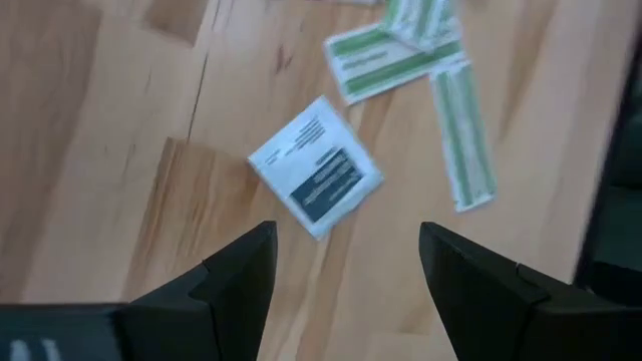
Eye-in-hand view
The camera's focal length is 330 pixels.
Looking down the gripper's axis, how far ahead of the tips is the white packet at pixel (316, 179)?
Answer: Approx. 59 mm.
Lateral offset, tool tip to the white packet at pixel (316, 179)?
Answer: Left 14 mm.
